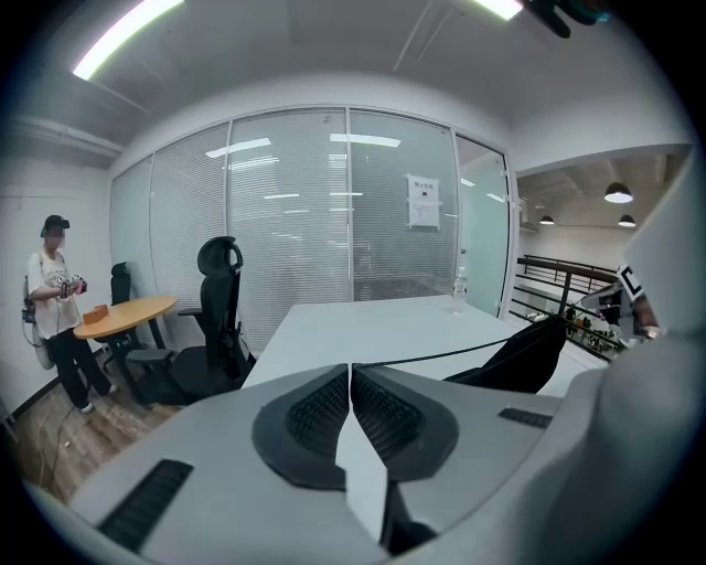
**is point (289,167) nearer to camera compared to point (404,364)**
nope

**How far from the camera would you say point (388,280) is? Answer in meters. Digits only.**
1.48

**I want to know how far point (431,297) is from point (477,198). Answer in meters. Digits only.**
1.53

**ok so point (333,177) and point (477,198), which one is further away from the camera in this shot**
point (477,198)

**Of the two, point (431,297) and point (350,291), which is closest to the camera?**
point (431,297)

